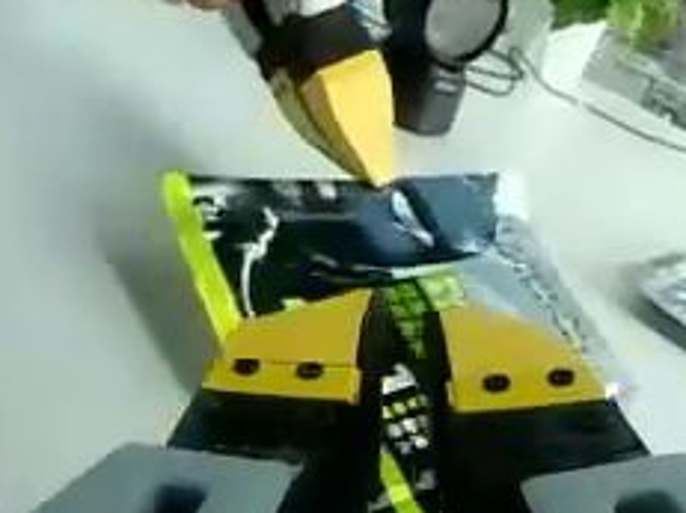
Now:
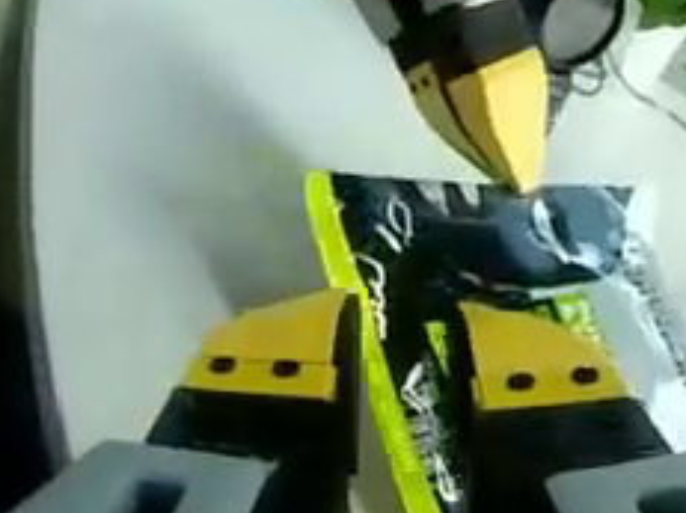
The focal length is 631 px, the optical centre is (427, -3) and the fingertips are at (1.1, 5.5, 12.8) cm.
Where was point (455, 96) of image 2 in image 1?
[307, 98]
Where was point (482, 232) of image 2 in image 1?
[340, 223]
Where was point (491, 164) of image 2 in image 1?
[345, 160]
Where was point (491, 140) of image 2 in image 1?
[341, 137]
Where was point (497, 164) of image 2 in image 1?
[350, 160]
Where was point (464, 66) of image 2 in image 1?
[309, 70]
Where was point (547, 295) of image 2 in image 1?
[411, 273]
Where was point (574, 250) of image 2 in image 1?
[440, 233]
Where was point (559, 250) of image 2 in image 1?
[422, 234]
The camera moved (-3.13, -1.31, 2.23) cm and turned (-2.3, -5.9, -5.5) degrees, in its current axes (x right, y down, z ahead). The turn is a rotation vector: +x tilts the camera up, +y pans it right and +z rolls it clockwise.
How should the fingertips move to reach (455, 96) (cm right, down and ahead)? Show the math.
Match in image 1: (307, 98)
Lens distortion: small
Corrected for the turn = (307, 98) rotated by (2.3, 5.9, 5.5) degrees = (366, 62)
Shift in x = 366 - 455 = -89 px
Pixels from centre = 366 - 427 = -61 px
Depth = (focal length * move right - pixels from centre * move ahead) / shift = (631 * (-3.13) - (-61) * 2.23) / (-89) = (-1975.03 - (-136.03)) / (-89) = -1839 / (-89) = 20.7 cm
Right of the camera = (x - centre x) * depth / focal length = (455 - 427) * 20.7 / 631 = 0.9 cm
Down from the camera = (y - centre y) * depth / focal length = (96 - (-3)) * 20.7 / 631 = 3.2 cm
From the fingertips = (right, down, depth) - fingertips = (0.9, 3.2, 20.7) - (1.1, 5.5, 12.8) = (-0.2, -2.3, 7.9) cm
If I closed now, would that point be between the fingertips? no
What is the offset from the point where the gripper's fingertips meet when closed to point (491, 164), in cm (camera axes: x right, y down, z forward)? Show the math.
Match in image 1: (345, 160)
Lens distortion: small
Corrected for the turn = (345, 160) rotated by (2.3, 5.9, 5.5) degrees = (397, 127)
Shift in x = 397 - 491 = -94 px
Pixels from centre = 397 - 427 = -30 px
Depth = (focal length * move right - pixels from centre * move ahead) / shift = (631 * (-3.13) - (-30) * 2.23) / (-94) = (-1975.03 - (-66.9)) / (-94) = -1908.13 / (-94) = 20.3 cm
Right of the camera ≈ 2.1 cm
Down from the camera ≈ 5.6 cm
From the fingertips = (right, down, depth) - fingertips = (2.1, 5.6, 20.3) - (1.1, 5.5, 12.8) = (1.0, 0.1, 7.5) cm
If I closed now, would that point be between the fingertips? no
